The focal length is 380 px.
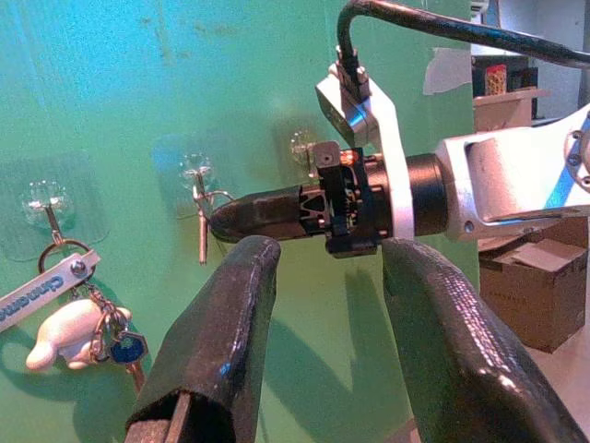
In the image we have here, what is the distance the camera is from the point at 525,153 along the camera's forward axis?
0.606 ft

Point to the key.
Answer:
(202, 238)

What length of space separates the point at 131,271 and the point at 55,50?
136mm

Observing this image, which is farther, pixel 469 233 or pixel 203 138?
pixel 203 138

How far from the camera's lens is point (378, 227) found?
0.657 ft

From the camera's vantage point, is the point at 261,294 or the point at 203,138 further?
the point at 203,138

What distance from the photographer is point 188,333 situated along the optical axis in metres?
0.064

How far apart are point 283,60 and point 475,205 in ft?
0.595

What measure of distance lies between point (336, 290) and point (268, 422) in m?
0.124

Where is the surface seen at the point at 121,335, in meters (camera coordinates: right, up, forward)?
(-0.103, -0.067, 0.219)

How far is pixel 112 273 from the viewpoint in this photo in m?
0.235

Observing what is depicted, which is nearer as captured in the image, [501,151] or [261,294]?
[261,294]

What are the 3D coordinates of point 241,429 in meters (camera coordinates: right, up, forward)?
(-0.009, -0.034, 0.061)

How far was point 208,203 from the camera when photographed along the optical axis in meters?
0.266

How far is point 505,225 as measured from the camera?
7.62 inches

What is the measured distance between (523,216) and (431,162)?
0.053 m

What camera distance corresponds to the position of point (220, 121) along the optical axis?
10.48 inches

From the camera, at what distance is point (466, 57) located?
41.0 centimetres
